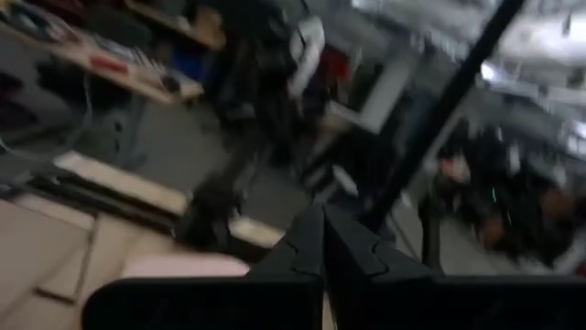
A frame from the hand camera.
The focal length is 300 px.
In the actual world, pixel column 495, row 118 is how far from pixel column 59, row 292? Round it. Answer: Around 15 feet
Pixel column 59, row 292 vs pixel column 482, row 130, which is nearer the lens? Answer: Pixel column 59, row 292
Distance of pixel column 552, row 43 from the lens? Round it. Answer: Around 11 feet
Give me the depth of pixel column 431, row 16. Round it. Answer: Around 12 feet
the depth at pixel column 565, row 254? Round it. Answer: Around 12 feet
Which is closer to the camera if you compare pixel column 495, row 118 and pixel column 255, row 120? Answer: Pixel column 255, row 120
